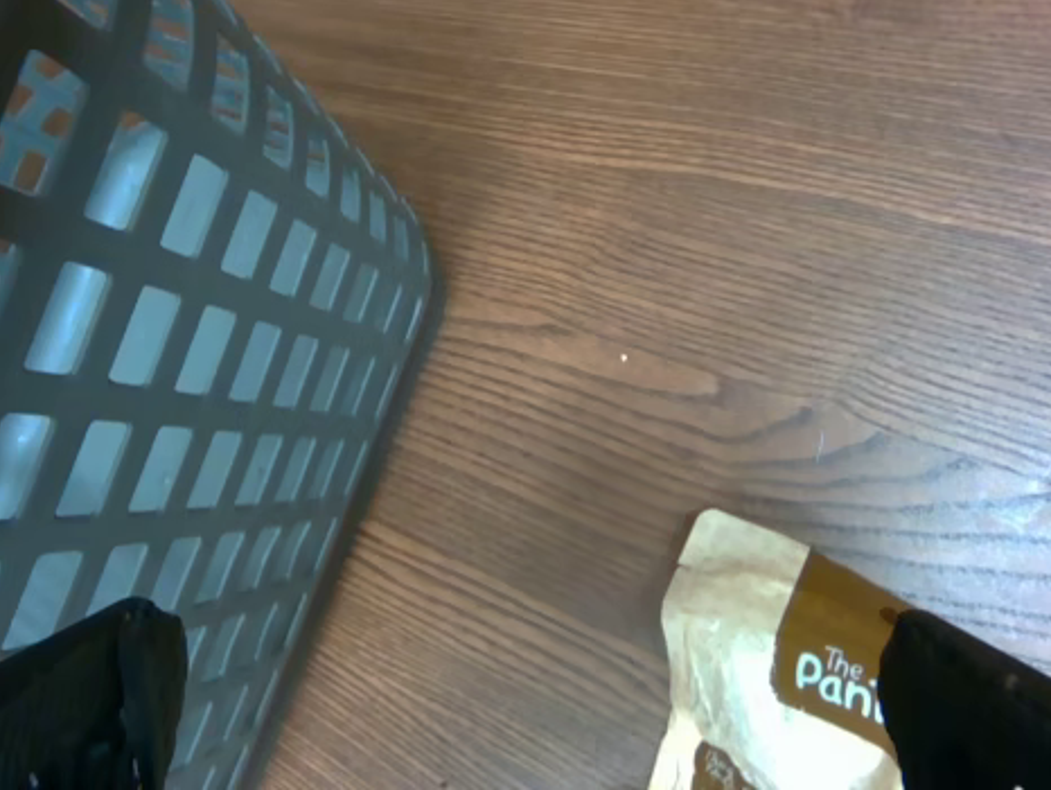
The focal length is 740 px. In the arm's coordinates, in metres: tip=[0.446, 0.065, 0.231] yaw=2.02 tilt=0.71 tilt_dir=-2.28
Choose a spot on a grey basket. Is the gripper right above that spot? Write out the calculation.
Grey basket: at (125, 294)
Where the gripper would land: (690, 562)
Error right in the picture ≈ -0.114 m
Error up in the picture ≈ 0.068 m
Picture right, in the arm's axes = (cos(yaw), sin(yaw)) = (cos(2.02), sin(2.02)) = (-0.434, 0.901)
Picture up, in the arm's axes = (-sin(yaw), cos(yaw)) = (-0.901, -0.434)
Move = error right * picture right + error up * picture up = -0.114 * (-0.434, 0.901) + 0.068 * (-0.901, -0.434) = (-0.012, -0.132) m
New position = tip + move = (0.446, 0.065) + (-0.012, -0.132) = (0.434, -0.067) m
Length of the move = sqrt((-0.012)^2 + (-0.132)^2) = 0.133 m
Lined up (within 0.02 m)? 0.133 >= 0.02, so no
